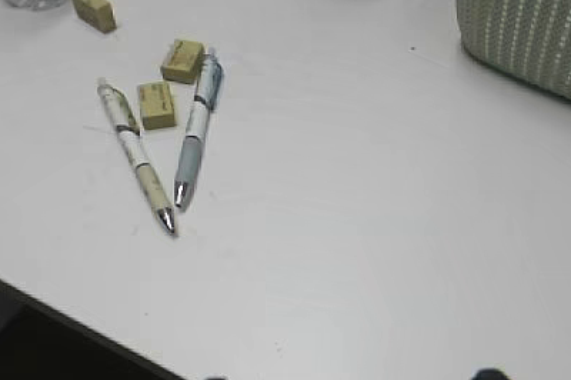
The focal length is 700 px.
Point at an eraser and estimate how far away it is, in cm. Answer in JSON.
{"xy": [183, 62], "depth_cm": 48.7}
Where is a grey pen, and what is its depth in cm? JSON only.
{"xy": [209, 86], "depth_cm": 47.8}
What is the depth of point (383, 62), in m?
0.514
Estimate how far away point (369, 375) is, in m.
0.370
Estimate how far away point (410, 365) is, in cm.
37.4
